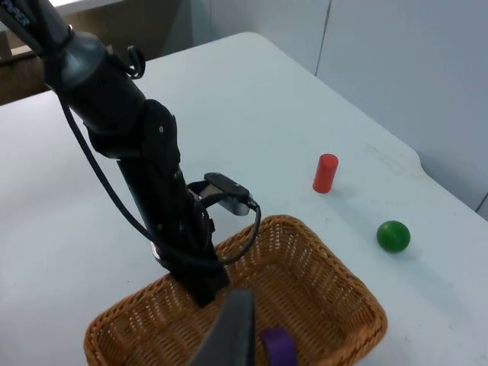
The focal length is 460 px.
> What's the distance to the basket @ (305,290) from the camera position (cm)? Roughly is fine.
That's 61 centimeters.
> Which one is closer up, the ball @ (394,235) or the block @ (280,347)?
The block, it seems.
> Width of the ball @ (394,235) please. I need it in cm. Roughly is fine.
I'd put it at 4 centimeters.
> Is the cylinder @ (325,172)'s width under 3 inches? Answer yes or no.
Yes
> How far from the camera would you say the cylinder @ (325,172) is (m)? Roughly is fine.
0.71 meters, roughly.
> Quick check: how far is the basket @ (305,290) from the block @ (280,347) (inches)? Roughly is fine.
4 inches
